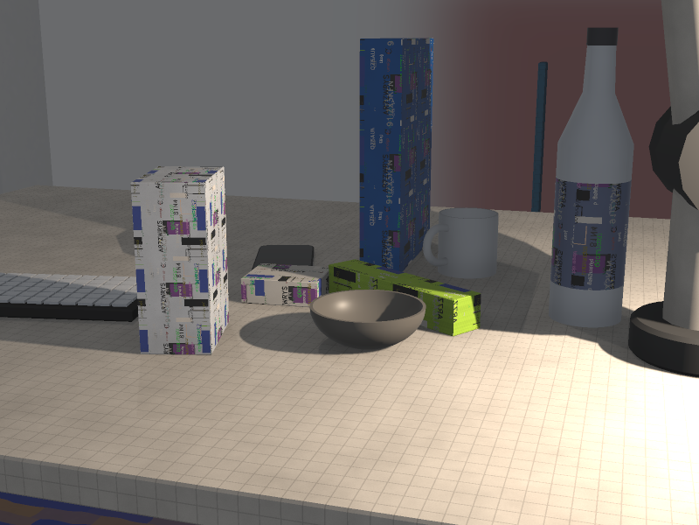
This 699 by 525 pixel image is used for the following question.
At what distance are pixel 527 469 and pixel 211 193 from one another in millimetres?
398

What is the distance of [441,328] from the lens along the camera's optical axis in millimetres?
936

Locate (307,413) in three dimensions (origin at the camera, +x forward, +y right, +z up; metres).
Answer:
(0.739, -0.034, -0.121)

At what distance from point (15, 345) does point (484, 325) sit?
472 mm

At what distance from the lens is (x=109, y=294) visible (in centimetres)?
101.5

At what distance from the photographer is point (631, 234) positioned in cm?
140.0

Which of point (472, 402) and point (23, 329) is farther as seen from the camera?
point (23, 329)

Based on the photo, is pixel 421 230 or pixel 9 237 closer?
pixel 421 230

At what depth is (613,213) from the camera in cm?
92.8

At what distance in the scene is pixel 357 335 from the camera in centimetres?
85.6

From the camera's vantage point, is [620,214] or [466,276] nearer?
[620,214]

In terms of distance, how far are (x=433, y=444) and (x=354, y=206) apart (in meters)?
0.966

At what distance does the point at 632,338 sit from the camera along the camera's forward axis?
0.871m

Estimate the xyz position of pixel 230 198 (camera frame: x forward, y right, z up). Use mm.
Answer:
(1708, -221, 119)

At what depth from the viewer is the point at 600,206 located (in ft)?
3.032

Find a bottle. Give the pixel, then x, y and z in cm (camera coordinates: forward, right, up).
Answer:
[592, 198], at (92.3, 24.4, 6.4)

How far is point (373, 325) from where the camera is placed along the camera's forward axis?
0.849 metres

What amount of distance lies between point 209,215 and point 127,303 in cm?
18.7
